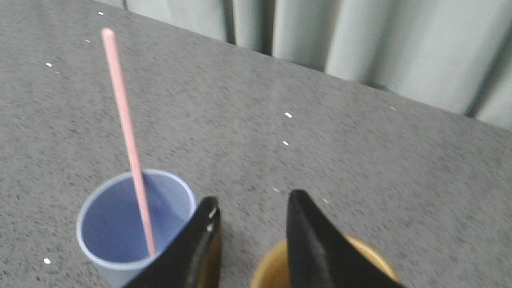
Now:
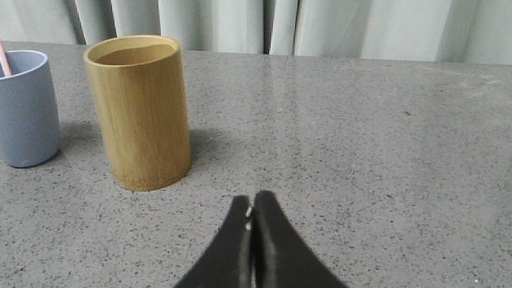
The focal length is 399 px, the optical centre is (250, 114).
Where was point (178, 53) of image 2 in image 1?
out of view
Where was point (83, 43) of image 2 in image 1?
[231, 38]
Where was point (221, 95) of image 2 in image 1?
[408, 211]
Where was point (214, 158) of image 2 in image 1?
out of view
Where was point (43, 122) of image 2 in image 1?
hidden
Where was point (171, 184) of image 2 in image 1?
out of view
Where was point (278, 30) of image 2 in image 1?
[508, 96]
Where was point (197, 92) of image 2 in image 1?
[372, 193]
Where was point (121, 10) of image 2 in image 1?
[285, 16]
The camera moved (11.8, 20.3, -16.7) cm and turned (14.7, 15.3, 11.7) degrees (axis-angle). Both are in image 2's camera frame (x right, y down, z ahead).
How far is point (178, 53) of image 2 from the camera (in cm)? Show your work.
In image 1: out of view, so can't triangulate
Depth by eye ≈ 34.9 cm
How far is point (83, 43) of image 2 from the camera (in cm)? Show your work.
In image 1: (231, 38)
Lens distortion: small
Corrected for the turn = (231, 38) rotated by (-14.7, -15.3, -11.7) degrees = (116, 157)
Parallax in y = 157 - 43 = 114 px
Pixels from centre = 157 - 114 = 43 px
Depth = (focal length × move down - pixels from centre × move ahead) / parallax = (399 × 20.3 - 43 × (-16.7)) / 114 = (8099.7 - (-718.1)) / 114 = 8817.8 / 114 = 77.3 cm
